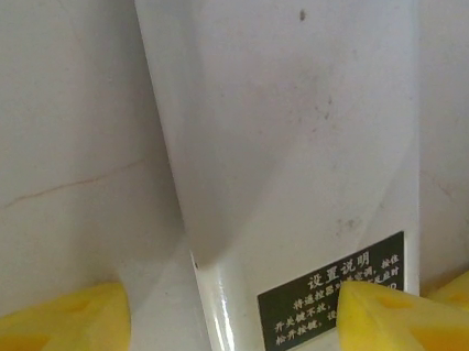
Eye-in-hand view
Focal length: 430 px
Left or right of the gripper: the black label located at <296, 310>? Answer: My answer: right.
